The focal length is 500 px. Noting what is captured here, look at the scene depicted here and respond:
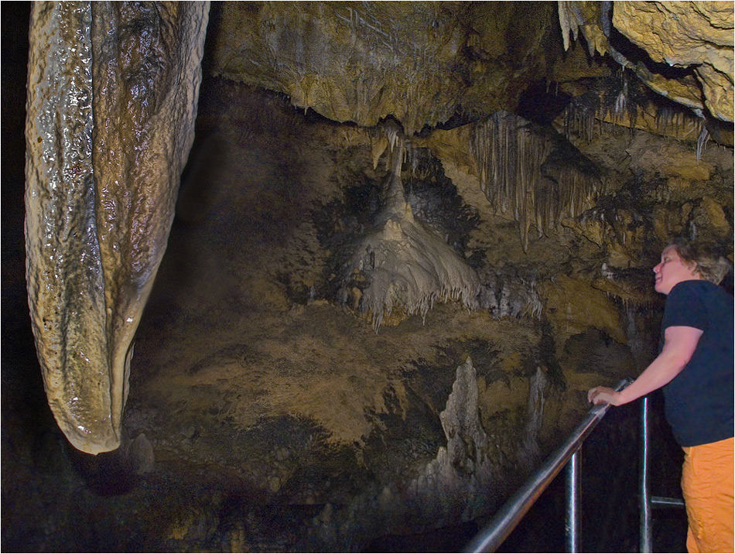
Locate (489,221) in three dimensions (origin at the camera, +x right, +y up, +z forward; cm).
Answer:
(126, 57, 520)

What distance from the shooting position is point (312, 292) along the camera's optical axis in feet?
16.9

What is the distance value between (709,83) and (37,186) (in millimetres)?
2377

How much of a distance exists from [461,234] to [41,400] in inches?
155

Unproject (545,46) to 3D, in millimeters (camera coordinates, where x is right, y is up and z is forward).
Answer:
(1188, 1539, 3357)

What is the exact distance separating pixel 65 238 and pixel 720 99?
2366 millimetres

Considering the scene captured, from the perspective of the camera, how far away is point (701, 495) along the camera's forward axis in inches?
59.3

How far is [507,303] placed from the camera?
5426mm

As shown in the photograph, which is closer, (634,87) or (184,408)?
(634,87)

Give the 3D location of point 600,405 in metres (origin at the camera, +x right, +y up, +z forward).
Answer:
(0.76, -0.41, 1.63)

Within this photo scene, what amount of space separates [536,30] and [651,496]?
9.04ft

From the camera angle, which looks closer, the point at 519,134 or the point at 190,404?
the point at 519,134

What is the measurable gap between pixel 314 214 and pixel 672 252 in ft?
12.9

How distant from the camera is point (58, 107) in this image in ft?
4.56

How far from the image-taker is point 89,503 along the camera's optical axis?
3922 mm

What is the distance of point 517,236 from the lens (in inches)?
206

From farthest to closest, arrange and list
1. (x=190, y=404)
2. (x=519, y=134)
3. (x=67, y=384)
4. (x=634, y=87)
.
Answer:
(x=190, y=404), (x=519, y=134), (x=634, y=87), (x=67, y=384)

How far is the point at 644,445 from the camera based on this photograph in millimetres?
1895

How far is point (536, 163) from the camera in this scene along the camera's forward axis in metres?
4.65

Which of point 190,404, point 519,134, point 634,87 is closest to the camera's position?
point 634,87

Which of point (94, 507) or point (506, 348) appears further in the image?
point (506, 348)

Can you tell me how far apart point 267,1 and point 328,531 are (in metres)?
4.79

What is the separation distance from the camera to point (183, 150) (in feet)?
5.39
